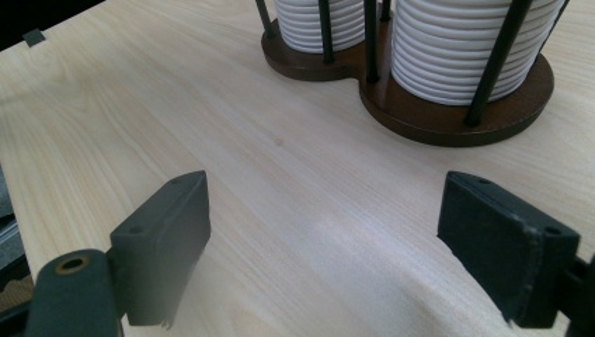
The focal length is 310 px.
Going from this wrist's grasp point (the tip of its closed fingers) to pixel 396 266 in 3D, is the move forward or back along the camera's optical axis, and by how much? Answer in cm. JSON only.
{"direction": "forward", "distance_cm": 2.0}

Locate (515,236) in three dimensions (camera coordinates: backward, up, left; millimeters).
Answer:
(-67, -15, -49)

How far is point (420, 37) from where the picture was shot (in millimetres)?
150

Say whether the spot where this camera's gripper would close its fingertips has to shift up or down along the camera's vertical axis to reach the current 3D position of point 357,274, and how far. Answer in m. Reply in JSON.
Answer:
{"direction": "down", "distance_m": 0.040}

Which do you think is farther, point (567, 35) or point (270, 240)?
point (567, 35)

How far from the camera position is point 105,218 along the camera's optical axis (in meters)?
0.18

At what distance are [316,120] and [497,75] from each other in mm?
99

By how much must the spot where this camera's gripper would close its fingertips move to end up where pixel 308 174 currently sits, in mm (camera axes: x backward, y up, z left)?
(-59, 3, 3)

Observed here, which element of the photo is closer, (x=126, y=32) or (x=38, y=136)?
(x=38, y=136)

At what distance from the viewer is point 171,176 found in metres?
0.19

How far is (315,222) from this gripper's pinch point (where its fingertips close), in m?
0.04

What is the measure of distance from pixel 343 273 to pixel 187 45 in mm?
262

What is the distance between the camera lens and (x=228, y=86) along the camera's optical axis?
23.8 cm

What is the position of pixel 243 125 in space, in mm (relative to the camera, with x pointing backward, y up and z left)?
(-207, 29, 36)

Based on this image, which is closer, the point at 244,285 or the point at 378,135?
the point at 244,285

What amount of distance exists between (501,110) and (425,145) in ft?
0.14

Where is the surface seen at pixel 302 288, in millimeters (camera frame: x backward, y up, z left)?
(-134, -53, -2)

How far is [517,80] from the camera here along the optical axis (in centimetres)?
15.9

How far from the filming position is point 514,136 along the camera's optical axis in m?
0.16

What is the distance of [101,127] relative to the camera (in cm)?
23.7

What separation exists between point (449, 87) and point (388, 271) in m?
0.10

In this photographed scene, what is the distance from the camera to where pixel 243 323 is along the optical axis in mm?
129

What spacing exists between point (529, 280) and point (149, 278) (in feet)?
0.27

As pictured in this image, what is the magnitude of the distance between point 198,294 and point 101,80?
24.3 centimetres

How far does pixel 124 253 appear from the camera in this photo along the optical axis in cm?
6.3

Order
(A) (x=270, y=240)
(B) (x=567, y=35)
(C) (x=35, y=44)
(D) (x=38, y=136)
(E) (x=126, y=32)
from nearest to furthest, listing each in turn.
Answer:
(A) (x=270, y=240), (B) (x=567, y=35), (D) (x=38, y=136), (E) (x=126, y=32), (C) (x=35, y=44)

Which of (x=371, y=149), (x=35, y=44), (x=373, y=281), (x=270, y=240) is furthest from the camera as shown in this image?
(x=35, y=44)
